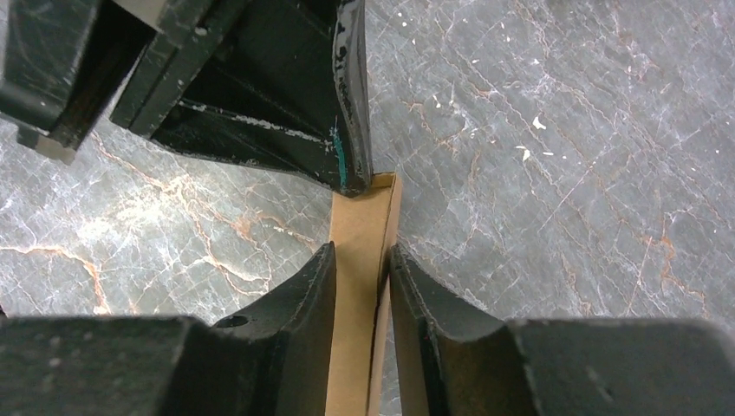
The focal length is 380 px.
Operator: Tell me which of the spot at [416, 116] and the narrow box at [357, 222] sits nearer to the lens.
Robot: The narrow box at [357, 222].
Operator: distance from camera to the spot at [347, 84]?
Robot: 90 millimeters.
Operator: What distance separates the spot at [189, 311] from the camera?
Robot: 222 millimeters.
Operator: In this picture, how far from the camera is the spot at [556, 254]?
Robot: 263 millimeters.
